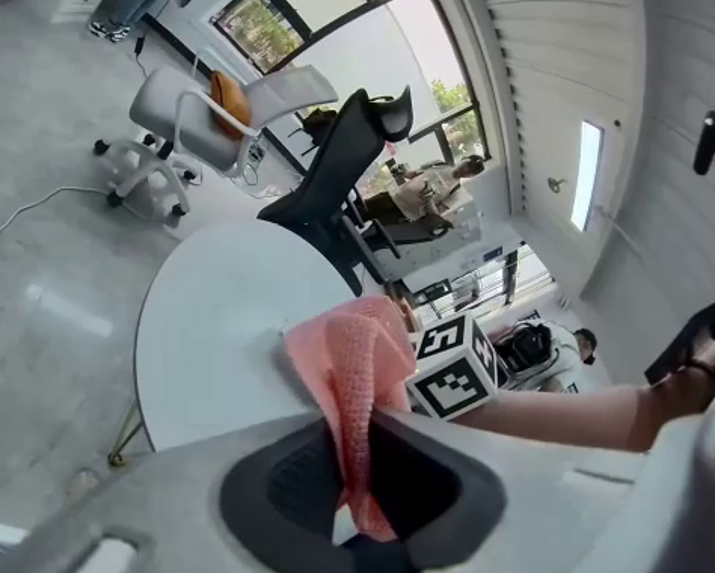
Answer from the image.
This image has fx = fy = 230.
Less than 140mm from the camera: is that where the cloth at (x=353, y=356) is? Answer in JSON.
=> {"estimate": true}
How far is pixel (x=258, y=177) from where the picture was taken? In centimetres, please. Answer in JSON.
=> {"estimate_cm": 182}
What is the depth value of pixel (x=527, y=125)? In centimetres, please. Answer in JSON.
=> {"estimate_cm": 224}
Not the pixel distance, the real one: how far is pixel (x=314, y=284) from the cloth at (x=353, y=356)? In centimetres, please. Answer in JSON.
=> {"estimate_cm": 34}
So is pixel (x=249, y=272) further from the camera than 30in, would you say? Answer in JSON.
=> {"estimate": false}
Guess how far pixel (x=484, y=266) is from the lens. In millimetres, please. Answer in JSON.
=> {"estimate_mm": 4099}
